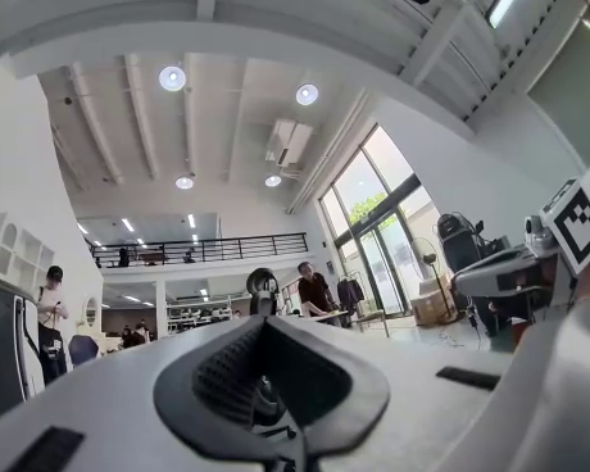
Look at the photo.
[request] Camera-to-point (372,203) range?
[reply] About 5.21 m
[request] What's the distance from my viewpoint to point (177,219)?
[reply] About 6.05 m
[request] How far off is point (113,126) from whoever took this picture?
[reply] About 3.36 m
[request] How much farther away does point (282,153) sit than point (409,169)?
[reply] About 0.88 m
[request] At what distance from the camera does point (128,163) appear?
[reply] About 4.58 m
